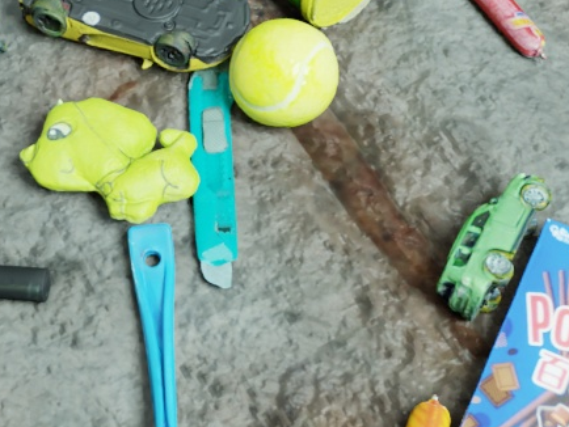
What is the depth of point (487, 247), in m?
0.644
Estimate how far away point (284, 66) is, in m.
0.689
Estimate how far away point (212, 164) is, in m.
0.714
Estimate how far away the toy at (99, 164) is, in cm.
71.9
